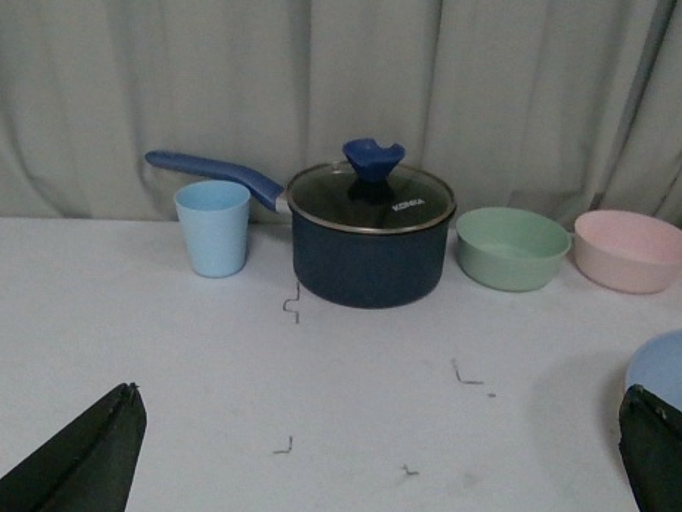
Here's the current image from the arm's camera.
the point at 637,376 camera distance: 46 cm
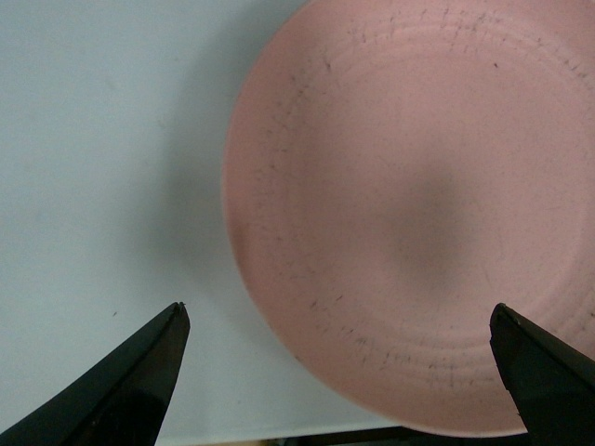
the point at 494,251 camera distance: 19 cm
